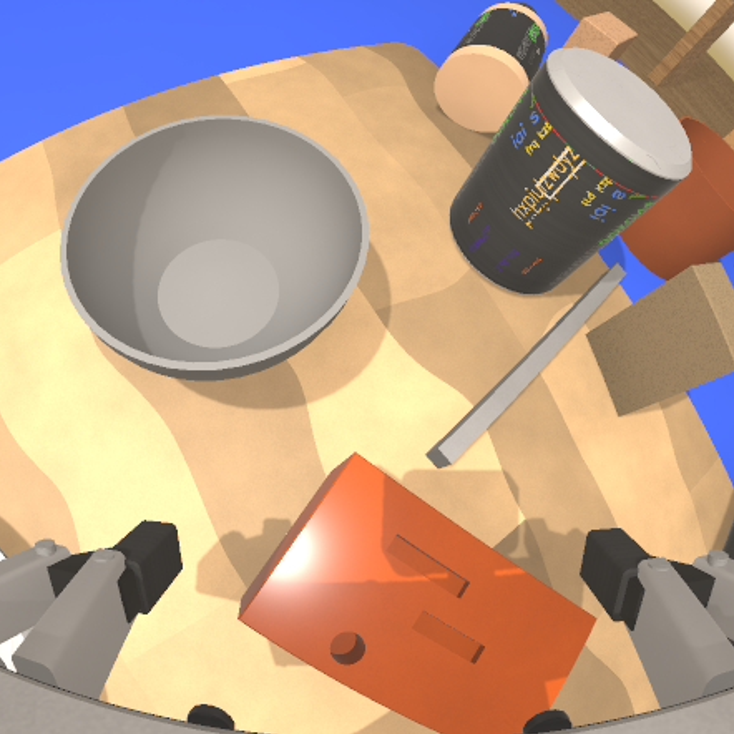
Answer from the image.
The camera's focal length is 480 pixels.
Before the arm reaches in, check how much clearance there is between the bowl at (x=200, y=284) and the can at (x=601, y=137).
65 millimetres.
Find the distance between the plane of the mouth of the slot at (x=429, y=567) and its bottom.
3 millimetres.
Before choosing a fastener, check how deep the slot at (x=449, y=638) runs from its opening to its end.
4 millimetres.
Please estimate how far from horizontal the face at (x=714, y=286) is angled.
1 degree.
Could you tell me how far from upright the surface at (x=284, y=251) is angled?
43 degrees.
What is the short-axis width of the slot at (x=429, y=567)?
6 millimetres.
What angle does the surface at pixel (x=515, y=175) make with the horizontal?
90 degrees.
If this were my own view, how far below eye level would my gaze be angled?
66 degrees.
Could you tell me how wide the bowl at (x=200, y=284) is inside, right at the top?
102 millimetres.
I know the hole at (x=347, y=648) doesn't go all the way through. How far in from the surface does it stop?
13 millimetres.
